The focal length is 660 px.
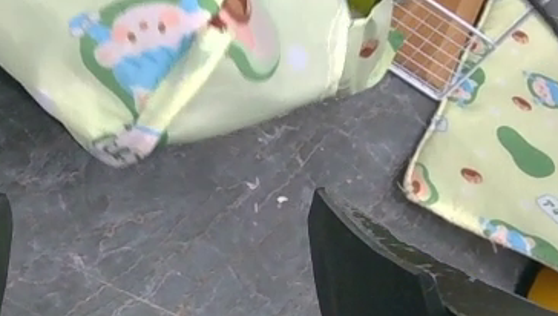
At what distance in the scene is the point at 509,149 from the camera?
23.45 inches

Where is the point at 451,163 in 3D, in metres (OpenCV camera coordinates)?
(0.136, 0.004, 0.567)

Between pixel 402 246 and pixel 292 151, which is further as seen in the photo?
pixel 292 151

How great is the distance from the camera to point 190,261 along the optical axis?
453 mm

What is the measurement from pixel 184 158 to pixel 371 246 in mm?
386

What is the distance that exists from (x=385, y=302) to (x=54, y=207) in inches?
14.37

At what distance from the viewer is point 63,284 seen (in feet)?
1.34

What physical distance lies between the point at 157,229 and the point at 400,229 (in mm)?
197

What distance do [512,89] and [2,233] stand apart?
585 millimetres

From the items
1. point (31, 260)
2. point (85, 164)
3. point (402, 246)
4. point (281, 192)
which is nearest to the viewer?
point (402, 246)

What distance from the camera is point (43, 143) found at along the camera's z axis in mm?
447

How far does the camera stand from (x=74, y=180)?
0.44 metres

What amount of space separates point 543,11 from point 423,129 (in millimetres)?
220

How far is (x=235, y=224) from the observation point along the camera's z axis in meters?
0.48

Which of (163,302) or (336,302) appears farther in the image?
(163,302)

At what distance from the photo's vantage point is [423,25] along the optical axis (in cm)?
65.2

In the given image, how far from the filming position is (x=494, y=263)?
564 millimetres

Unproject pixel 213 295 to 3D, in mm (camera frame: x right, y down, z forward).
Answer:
(-45, 92, 449)

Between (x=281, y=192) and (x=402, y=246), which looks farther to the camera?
(x=281, y=192)

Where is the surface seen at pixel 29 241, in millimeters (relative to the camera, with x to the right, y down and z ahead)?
(-161, 54, 411)

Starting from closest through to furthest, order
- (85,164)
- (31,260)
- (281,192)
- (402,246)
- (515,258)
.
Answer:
1. (402,246)
2. (31,260)
3. (85,164)
4. (281,192)
5. (515,258)

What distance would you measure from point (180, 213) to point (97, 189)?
61 mm

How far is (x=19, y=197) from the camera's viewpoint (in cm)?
42.1
